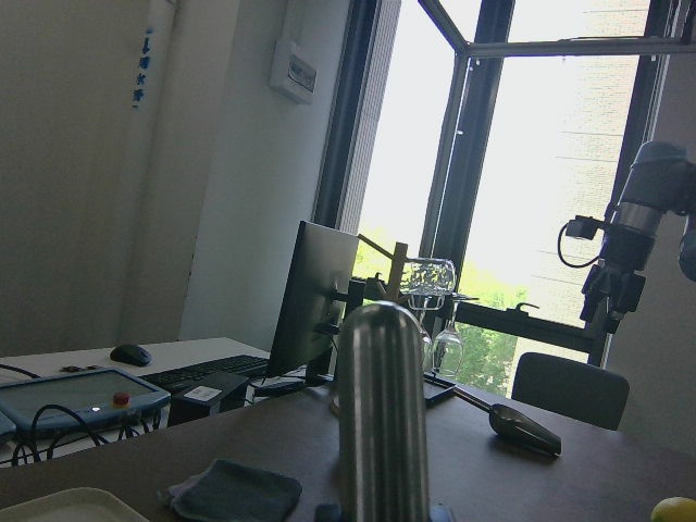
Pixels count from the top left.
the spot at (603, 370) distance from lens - 201.3 centimeters
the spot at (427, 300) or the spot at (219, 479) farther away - the spot at (427, 300)
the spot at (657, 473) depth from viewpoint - 94.7 centimeters
